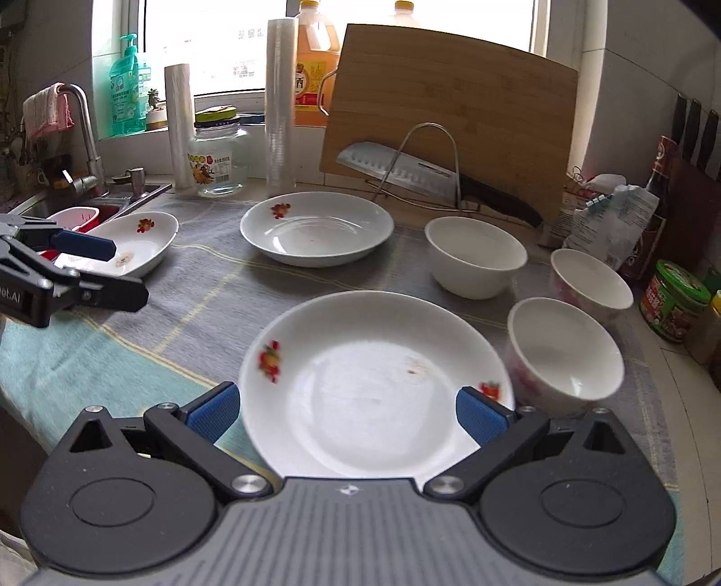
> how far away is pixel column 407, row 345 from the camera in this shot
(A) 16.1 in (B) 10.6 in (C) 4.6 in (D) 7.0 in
B
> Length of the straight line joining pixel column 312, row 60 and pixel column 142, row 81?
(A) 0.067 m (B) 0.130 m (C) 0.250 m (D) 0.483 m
D
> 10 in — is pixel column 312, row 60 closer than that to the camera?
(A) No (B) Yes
A
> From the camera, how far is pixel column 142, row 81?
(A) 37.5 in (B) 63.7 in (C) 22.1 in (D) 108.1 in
C
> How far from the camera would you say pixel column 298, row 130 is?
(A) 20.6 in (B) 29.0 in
A
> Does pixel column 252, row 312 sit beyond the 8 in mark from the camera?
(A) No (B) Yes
B
